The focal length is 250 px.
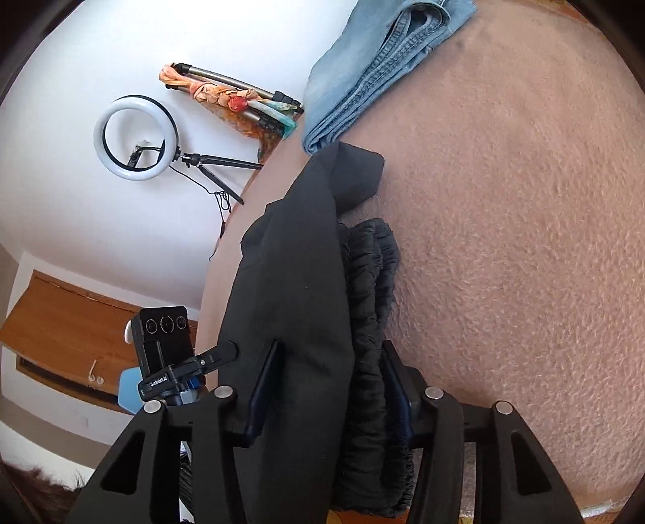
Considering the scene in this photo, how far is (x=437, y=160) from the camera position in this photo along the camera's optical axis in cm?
12.6

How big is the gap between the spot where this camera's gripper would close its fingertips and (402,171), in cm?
12.2

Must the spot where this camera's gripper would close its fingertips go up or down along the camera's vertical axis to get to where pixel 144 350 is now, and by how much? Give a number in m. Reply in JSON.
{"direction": "down", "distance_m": 0.039}

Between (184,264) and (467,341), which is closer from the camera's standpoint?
(467,341)

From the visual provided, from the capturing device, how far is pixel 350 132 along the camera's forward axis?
224mm

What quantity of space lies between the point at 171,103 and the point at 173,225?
16.99 inches

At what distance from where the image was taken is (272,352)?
10.2 cm

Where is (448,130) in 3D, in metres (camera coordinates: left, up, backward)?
(-0.077, 0.094, -0.121)

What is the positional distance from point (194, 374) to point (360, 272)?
0.545 ft

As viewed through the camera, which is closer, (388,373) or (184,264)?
(388,373)

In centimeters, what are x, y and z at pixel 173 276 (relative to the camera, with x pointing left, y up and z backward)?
(71.4, 1.6, -101.5)

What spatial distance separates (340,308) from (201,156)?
0.586m

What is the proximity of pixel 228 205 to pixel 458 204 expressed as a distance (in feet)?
2.264

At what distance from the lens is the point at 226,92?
32.7 centimetres

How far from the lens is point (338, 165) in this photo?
0.499 ft

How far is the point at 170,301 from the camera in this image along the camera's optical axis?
67.94 inches

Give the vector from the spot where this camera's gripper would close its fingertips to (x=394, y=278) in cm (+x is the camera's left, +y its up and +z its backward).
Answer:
(-3.7, 3.7, -0.5)

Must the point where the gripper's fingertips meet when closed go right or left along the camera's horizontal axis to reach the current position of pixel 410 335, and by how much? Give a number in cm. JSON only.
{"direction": "right", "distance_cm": 4.1}

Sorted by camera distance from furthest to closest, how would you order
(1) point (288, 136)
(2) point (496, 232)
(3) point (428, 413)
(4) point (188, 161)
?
1. (4) point (188, 161)
2. (1) point (288, 136)
3. (2) point (496, 232)
4. (3) point (428, 413)

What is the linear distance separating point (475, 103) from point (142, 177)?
0.702 m

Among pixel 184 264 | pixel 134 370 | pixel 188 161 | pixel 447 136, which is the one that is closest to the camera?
pixel 447 136

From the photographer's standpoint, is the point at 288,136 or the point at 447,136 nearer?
the point at 447,136

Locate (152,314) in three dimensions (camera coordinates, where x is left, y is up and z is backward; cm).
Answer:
(19.8, -3.9, -23.2)

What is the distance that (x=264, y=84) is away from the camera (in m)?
0.389

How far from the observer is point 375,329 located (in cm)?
11.0

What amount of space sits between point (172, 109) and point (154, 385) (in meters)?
0.594

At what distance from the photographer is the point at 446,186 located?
118 millimetres
